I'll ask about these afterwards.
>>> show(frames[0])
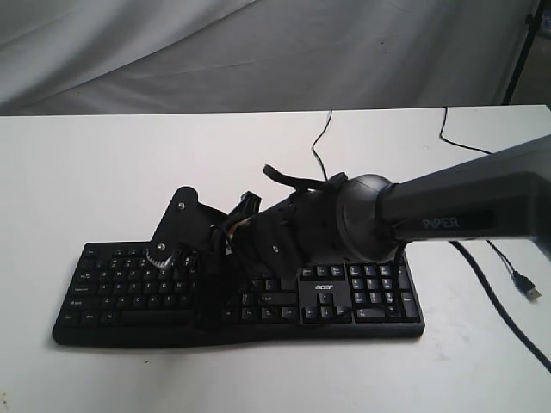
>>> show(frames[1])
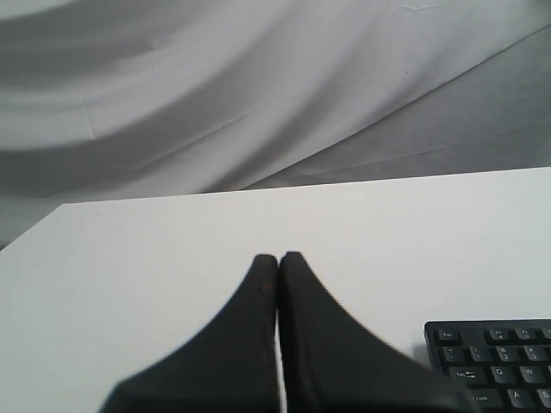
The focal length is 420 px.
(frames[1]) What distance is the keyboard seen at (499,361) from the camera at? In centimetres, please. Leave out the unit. 29.7
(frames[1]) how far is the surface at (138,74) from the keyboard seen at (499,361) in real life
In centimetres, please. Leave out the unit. 101.4
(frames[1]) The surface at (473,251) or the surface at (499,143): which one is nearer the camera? surface at (473,251)
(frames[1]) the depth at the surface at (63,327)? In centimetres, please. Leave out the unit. 44.2
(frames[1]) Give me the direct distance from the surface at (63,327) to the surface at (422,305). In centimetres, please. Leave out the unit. 35.9
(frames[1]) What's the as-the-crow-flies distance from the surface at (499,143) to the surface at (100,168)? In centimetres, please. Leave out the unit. 106.1
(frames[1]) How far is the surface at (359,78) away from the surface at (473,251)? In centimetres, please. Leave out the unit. 69.7
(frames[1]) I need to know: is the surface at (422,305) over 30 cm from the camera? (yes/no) Yes
